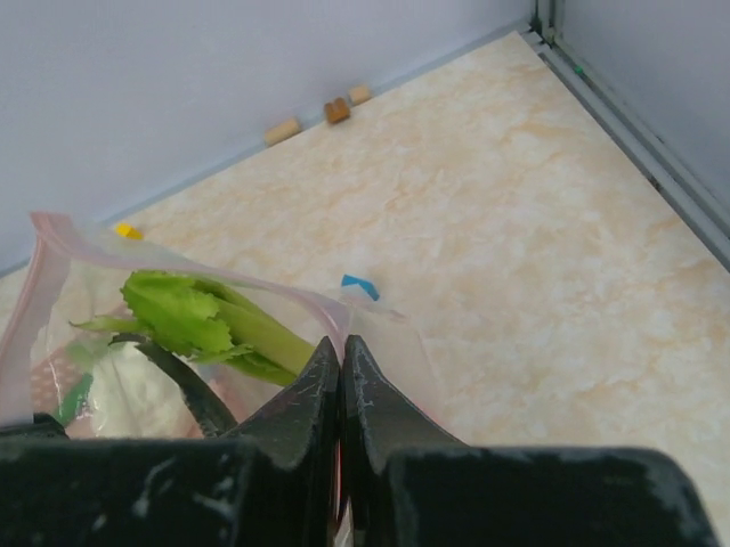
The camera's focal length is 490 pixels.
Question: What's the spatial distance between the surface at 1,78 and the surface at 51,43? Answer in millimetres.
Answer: 71

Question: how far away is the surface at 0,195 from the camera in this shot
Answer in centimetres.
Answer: 63.9

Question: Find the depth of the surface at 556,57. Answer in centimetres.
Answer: 61.7

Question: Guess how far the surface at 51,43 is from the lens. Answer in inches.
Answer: 20.3

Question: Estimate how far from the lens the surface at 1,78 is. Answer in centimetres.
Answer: 52.7

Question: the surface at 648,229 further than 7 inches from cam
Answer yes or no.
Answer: yes

